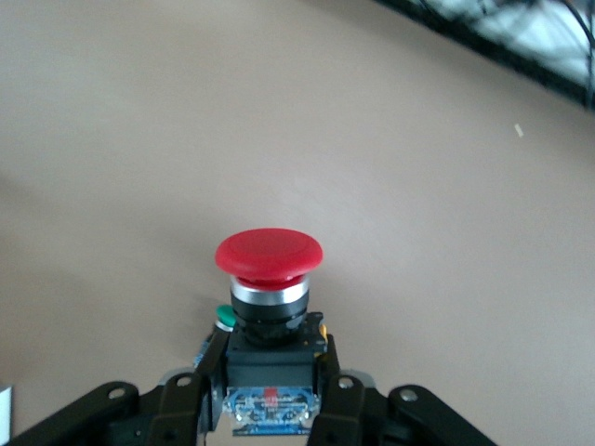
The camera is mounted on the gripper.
[request] what depth is the spot at pixel [295, 295] at
I need it in mm. Just the number.
[reply] 129
[request] Is there a red cap in view? Return a boolean.
[reply] True
